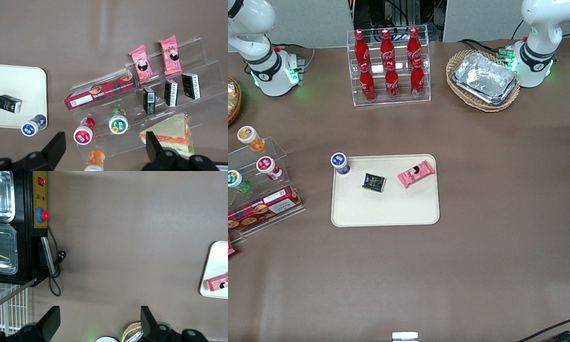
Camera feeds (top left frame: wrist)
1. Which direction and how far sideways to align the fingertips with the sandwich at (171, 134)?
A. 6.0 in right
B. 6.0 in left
A
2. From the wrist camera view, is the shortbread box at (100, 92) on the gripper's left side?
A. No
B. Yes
B
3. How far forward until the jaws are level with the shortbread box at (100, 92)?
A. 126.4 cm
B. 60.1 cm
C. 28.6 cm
C
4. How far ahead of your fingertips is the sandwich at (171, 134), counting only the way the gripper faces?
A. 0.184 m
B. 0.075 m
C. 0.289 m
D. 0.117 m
A
